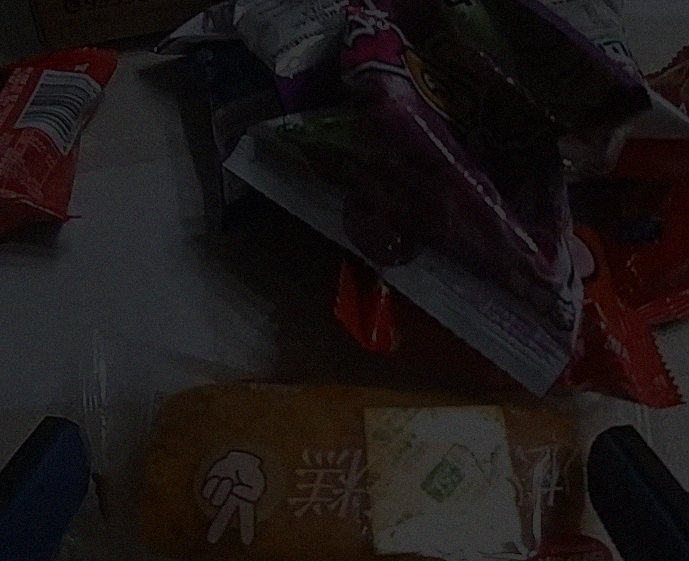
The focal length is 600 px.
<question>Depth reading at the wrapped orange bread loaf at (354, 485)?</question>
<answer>The depth is 10.2 cm.</answer>
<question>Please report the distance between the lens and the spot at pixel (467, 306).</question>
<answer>Roughly 11.2 cm.</answer>
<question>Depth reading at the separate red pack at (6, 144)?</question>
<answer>It's about 14.4 cm away.</answer>
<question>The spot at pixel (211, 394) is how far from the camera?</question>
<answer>Close to 11.2 cm.</answer>
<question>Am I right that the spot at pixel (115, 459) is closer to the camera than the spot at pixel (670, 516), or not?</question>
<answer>No.</answer>
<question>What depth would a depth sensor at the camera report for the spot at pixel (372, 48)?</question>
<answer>11.2 cm, roughly.</answer>
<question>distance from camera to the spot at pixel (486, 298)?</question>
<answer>Around 11.2 cm.</answer>
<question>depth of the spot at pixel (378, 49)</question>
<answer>11.2 cm.</answer>
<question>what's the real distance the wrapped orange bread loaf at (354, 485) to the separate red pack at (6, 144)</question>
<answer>They're about 12.8 cm apart.</answer>
